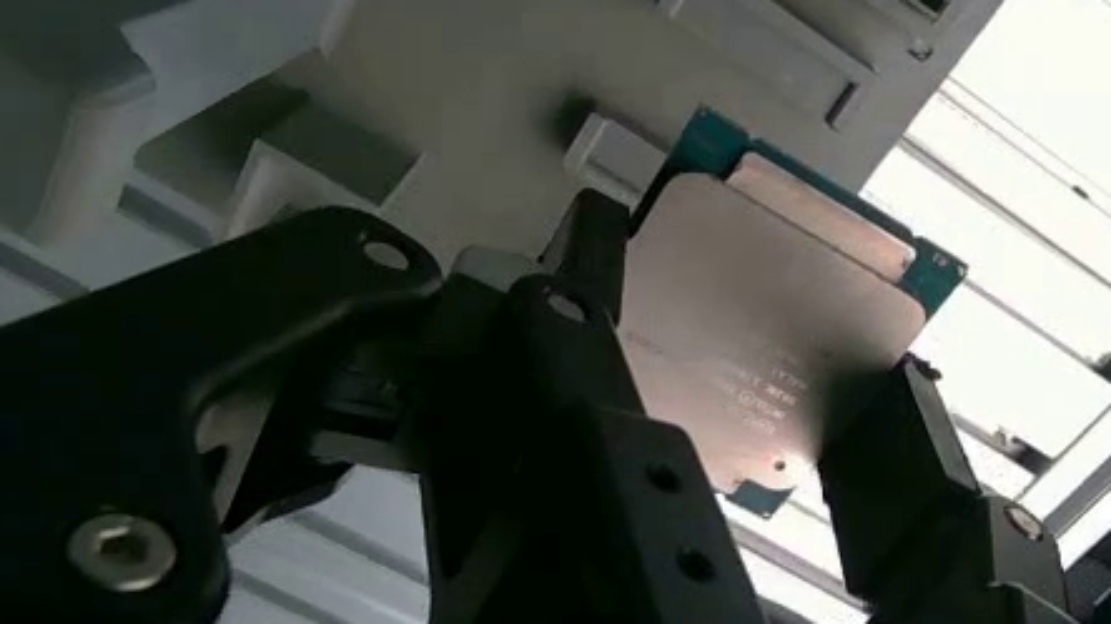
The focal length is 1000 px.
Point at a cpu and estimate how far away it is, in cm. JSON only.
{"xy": [781, 304], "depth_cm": 13.8}
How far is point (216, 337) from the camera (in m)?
0.082
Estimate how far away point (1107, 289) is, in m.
0.299
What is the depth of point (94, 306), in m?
0.078
